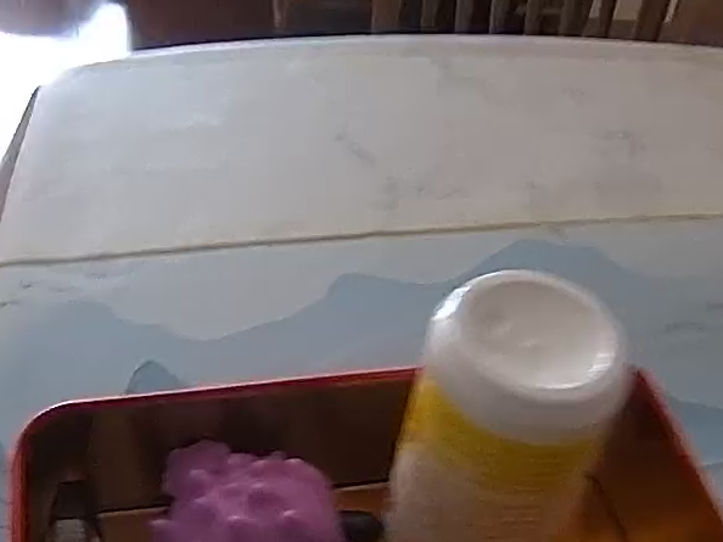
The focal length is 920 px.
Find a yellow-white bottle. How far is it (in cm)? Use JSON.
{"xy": [521, 390], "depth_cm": 18.0}
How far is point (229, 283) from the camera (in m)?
0.368
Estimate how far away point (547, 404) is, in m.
0.179
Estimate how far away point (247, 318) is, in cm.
35.5
